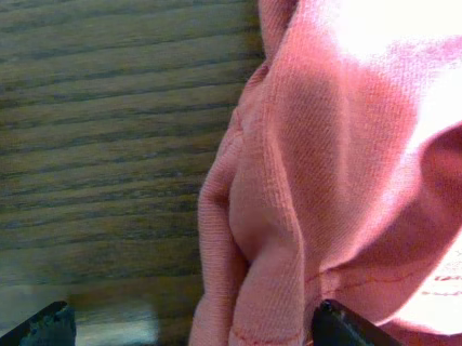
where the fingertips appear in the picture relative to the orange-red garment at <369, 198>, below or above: Below.
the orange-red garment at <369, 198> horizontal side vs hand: Right.
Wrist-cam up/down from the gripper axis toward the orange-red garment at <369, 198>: Up.
